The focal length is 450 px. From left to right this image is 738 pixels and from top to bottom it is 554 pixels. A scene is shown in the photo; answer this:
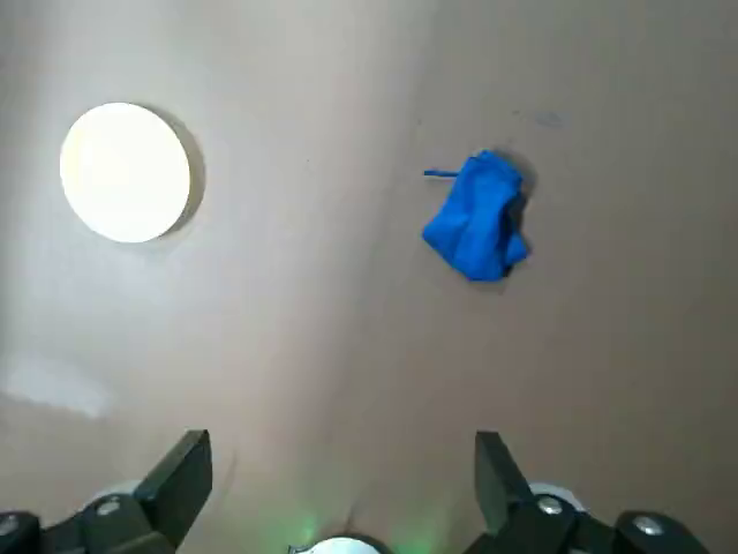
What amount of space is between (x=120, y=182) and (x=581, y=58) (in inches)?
24.75

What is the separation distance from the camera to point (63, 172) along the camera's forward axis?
2.017 ft

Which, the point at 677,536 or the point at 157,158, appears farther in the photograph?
the point at 157,158

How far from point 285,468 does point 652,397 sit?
0.549 m

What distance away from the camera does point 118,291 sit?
0.659 metres

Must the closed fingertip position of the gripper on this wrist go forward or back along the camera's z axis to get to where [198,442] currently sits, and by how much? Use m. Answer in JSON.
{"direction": "back", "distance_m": 0.021}

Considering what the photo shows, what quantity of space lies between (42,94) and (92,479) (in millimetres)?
596

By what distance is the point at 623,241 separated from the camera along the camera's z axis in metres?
0.585

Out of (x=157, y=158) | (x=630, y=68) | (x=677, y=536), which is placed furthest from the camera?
(x=157, y=158)

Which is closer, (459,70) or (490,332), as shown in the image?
(459,70)

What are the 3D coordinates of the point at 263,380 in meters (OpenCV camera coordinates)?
(-0.160, 0.152, 0.668)

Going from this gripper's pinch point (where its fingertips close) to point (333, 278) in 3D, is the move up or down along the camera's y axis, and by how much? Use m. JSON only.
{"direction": "up", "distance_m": 0.055}

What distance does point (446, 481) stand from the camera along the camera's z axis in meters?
0.675

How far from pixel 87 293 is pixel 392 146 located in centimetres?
50.1

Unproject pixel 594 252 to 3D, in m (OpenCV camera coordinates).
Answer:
(0.298, -0.036, 0.591)

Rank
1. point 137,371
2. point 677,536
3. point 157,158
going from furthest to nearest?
1. point 137,371
2. point 157,158
3. point 677,536

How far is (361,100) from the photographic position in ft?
1.899

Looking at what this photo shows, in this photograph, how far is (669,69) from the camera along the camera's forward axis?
54.1 centimetres

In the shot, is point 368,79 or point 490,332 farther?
point 490,332

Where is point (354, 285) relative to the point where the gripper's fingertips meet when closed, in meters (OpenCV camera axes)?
(-0.014, -0.045, 0.472)

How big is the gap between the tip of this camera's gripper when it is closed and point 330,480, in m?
0.598

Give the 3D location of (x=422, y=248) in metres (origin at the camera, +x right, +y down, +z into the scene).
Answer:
(0.071, -0.041, 0.610)

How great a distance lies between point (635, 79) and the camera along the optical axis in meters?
0.546

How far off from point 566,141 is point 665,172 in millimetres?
132

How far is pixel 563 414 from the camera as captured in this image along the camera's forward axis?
0.639 m

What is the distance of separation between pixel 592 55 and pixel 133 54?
0.592 metres

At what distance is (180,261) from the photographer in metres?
0.642
